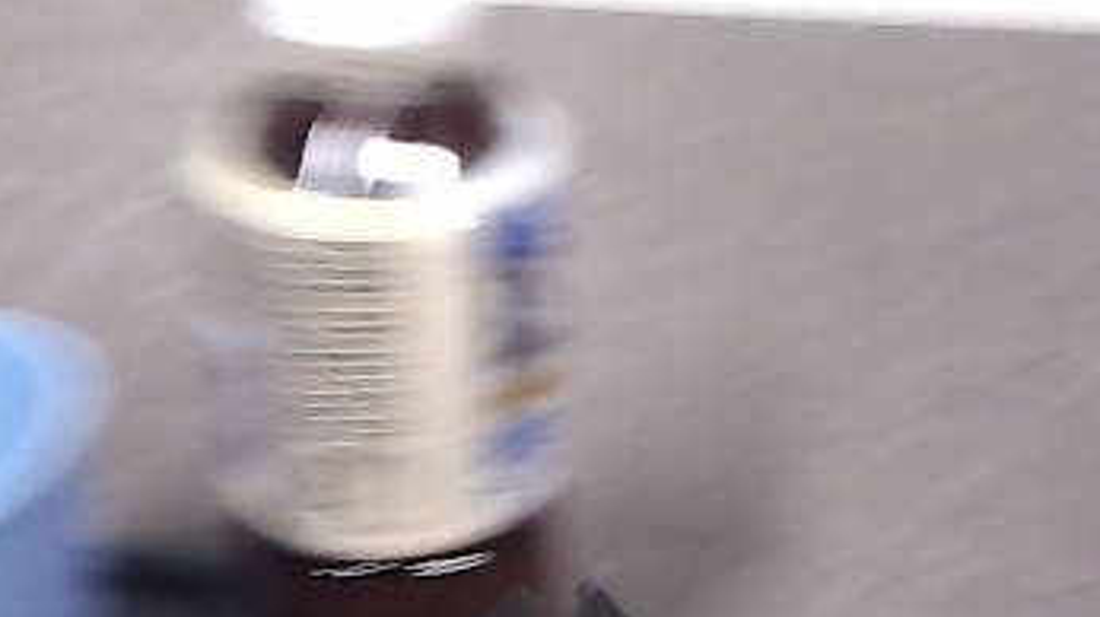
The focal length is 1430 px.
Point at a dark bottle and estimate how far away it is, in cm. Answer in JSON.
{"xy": [376, 182], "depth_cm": 22.4}
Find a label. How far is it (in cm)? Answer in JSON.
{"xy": [383, 335], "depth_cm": 23.2}
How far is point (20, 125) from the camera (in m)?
0.62
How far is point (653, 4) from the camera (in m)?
0.72
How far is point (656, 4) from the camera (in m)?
0.72
